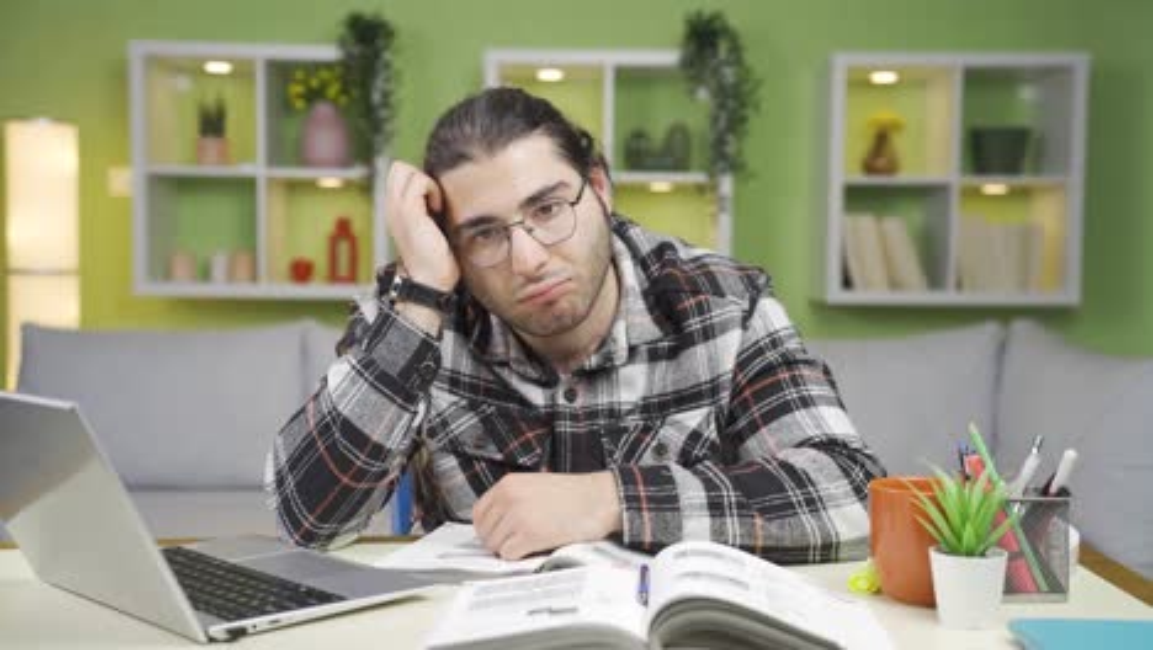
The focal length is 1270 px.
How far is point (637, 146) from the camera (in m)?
3.98
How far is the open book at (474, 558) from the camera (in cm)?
124.5
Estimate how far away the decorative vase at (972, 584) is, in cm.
102.1
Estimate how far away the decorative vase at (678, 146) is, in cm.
397.1
